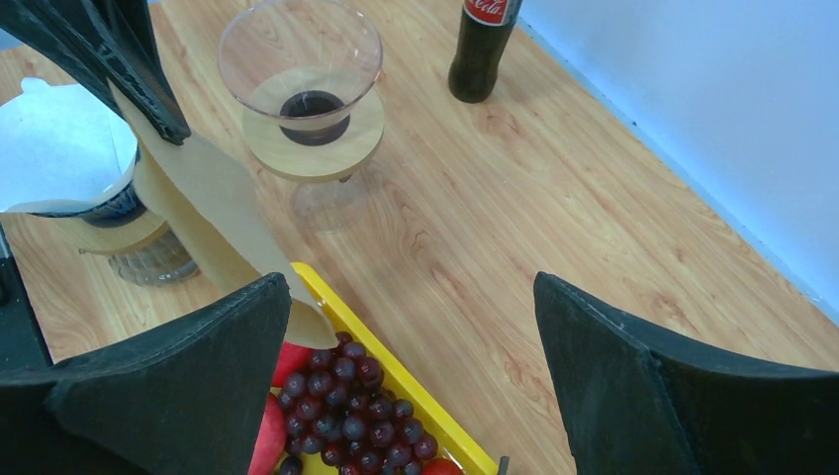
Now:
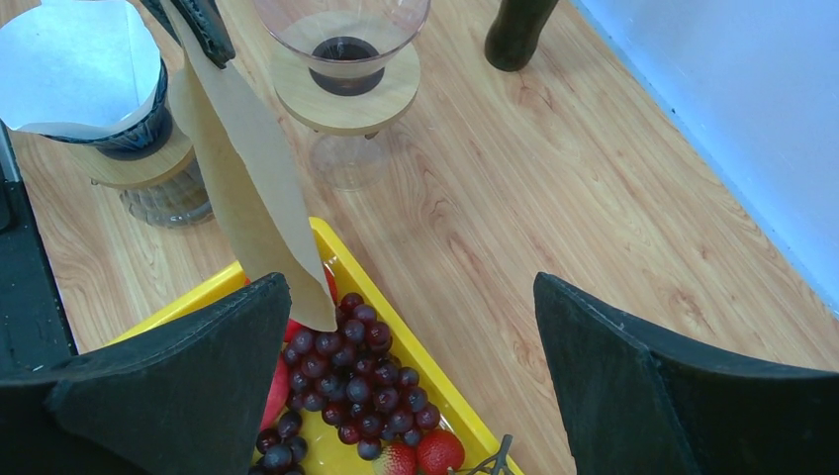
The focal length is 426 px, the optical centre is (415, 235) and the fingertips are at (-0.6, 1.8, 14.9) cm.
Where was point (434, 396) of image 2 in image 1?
[430, 426]
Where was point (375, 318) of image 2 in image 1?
[365, 354]
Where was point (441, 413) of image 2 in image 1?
[439, 442]
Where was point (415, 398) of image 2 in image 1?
[410, 429]
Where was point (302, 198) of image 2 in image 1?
[277, 245]
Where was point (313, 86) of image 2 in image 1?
[284, 140]
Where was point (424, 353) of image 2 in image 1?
[417, 385]
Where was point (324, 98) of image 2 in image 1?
[295, 150]
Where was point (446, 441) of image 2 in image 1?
[446, 470]
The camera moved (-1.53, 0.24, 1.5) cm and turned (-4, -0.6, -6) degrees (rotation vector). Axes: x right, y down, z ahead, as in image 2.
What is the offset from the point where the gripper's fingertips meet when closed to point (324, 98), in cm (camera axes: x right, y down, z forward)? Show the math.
In image 1: (295, 150)
Lens distortion: small
Without the rotation = (295, 150) rotated by (4, 0.6, 6) degrees = (309, 107)
Shift in x = 309 - 324 = -15 px
Pixels from centre = 309 - 415 = -106 px
Depth = (focal length * move right - pixels from centre * move ahead) / shift = (426 * (-1.53) - (-106) * 1.5) / (-15) = (-651.78 - (-159)) / (-15) = -492.78 / (-15) = 32.9 cm
Right of the camera = (x - centre x) * depth / focal length = (324 - 415) * 32.9 / 426 = -7.0 cm
Down from the camera = (y - centre y) * depth / focal length = (98 - 235) * 32.9 / 426 = -10.6 cm
From the fingertips = (right, down, depth) - fingertips = (-7.0, -10.6, 32.9) - (-0.6, 1.8, 14.9) = (-6.4, -12.4, 18.0) cm
Between the fingers? no
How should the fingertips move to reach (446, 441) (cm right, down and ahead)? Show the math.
In image 1: (446, 470)
Lens distortion: small
Without the rotation = (446, 470) rotated by (4, 0.6, 6) degrees = (427, 435)
Shift in x = 427 - 446 = -19 px
Pixels from centre = 427 - 415 = 12 px
Depth = (focal length * move right - pixels from centre * move ahead) / shift = (426 * (-1.53) - 12 * 1.5) / (-19) = (-651.78 - 18) / (-19) = -669.78 / (-19) = 35.3 cm
Right of the camera ~ 2.6 cm
Down from the camera ~ 17.3 cm
From the fingertips = (right, down, depth) - fingertips = (2.6, 17.3, 35.3) - (-0.6, 1.8, 14.9) = (3.2, 15.5, 20.4) cm
Between the fingers? no
